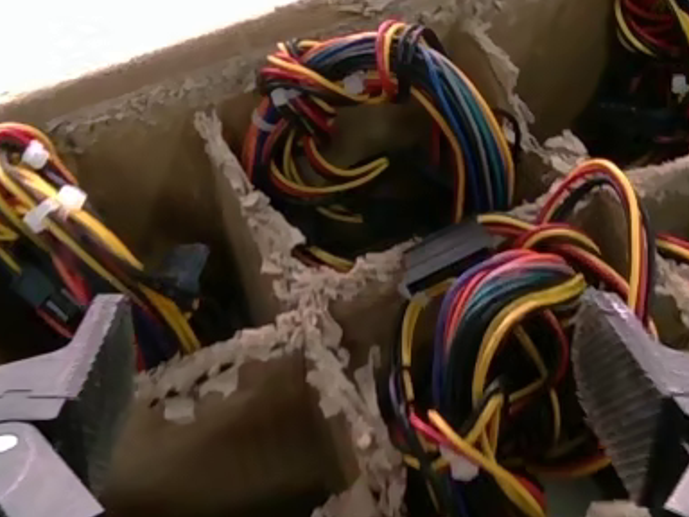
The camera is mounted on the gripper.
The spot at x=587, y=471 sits 0.218m from the camera.
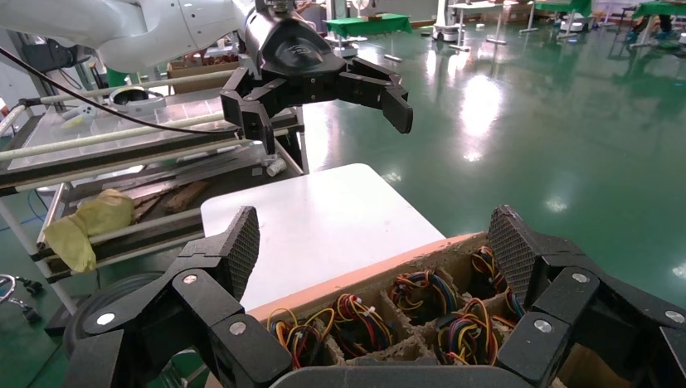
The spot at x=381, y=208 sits 0.990m from the camera.
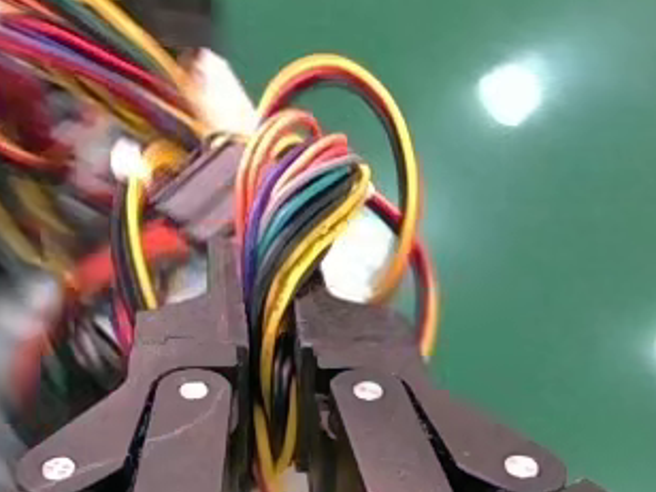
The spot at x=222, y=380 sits 0.115m from the camera.
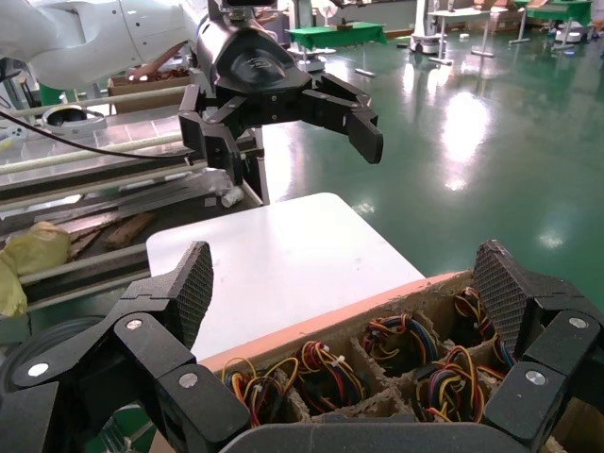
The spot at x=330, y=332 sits 0.467m from the camera.
